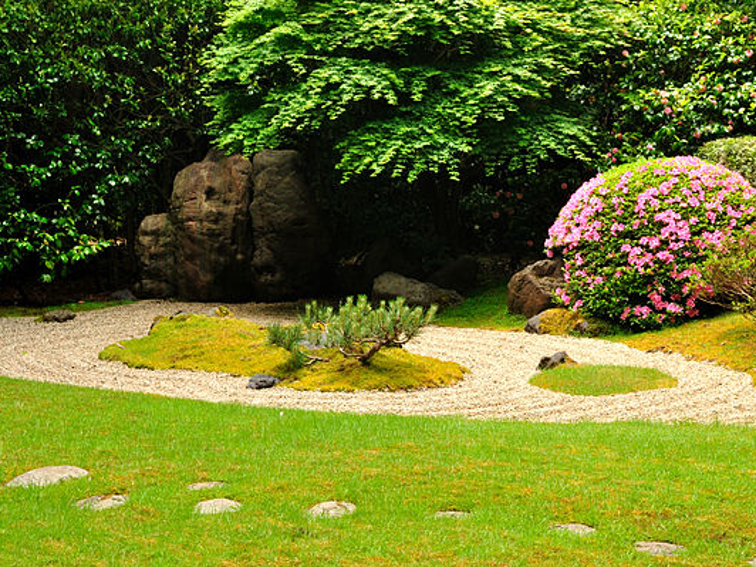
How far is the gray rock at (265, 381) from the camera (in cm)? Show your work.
Opposite edges: (247, 381), (279, 381)
Actual size ≈ 26.2 cm
Size in pixels = 279 − 247 = 32 px
Focal length ≈ 900 px
Depth = focal length × actual size / size in pixels = 900 × 26.2 / 32 = 736.9 cm
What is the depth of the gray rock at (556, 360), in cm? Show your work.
Opposite edges: (537, 368), (574, 360)
Actual size ≈ 34.2 cm
Size in pixels = √((574 − 537)² + (368 − 360)²) = 38 px
Depth = focal length × actual size / size in pixels = 900 × 34.2 / 38 = 810.0 cm
